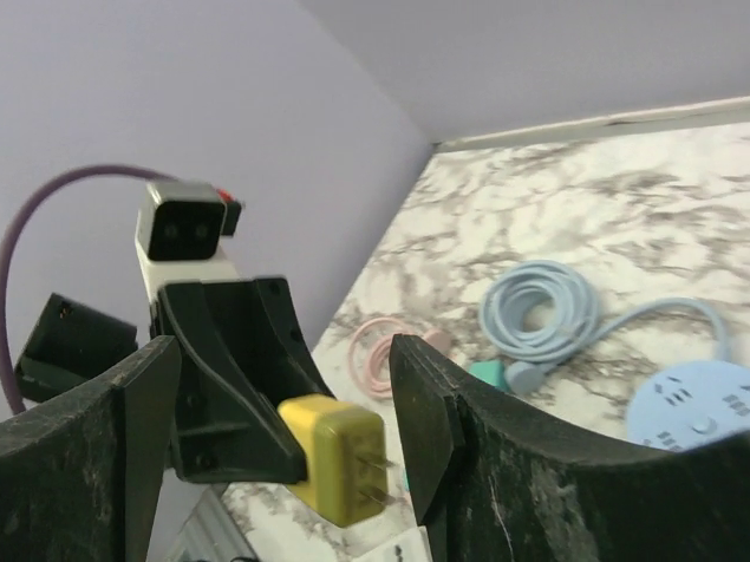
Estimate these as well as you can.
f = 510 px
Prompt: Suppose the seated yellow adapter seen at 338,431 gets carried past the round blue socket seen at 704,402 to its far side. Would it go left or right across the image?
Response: Right

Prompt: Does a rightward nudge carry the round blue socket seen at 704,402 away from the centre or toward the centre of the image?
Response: Away from the centre

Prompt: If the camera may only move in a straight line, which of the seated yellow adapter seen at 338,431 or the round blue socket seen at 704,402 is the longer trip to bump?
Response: The round blue socket

